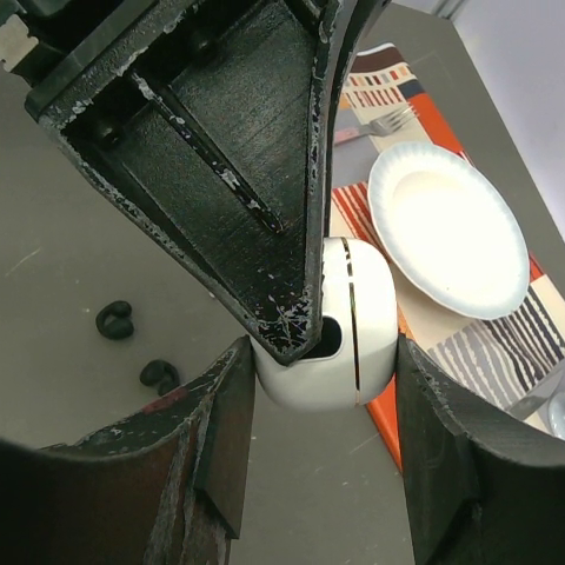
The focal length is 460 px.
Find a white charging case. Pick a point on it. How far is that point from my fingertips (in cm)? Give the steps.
Where the fingertips would meet: at (328, 349), depth: about 14.9 cm
White charging case: at (352, 371), depth: about 13.4 cm
Ahead = object depth - fingertip depth = 13.4 - 14.9 = -1.5 cm
Right of the fingertips: about 0.7 cm
Down from the fingertips: about 0.5 cm
Distance = sqrt(ahead^2 + right^2 + down^2) = sqrt((-1.5)^2 + 0.7^2 + 0.5^2) = 1.7 cm
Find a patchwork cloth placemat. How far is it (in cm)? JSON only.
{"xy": [498, 358], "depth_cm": 47.0}
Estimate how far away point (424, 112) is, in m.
0.588
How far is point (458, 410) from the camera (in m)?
0.089
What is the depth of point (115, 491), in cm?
4.8
